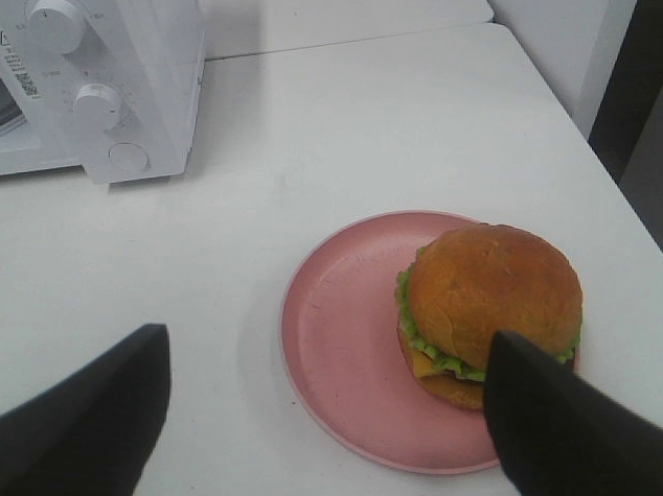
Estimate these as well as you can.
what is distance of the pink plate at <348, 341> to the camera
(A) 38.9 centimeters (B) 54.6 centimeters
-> A
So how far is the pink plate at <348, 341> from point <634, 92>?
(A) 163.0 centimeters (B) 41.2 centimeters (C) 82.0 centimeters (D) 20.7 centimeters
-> B
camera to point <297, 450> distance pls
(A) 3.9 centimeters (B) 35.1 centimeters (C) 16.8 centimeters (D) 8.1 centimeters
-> B
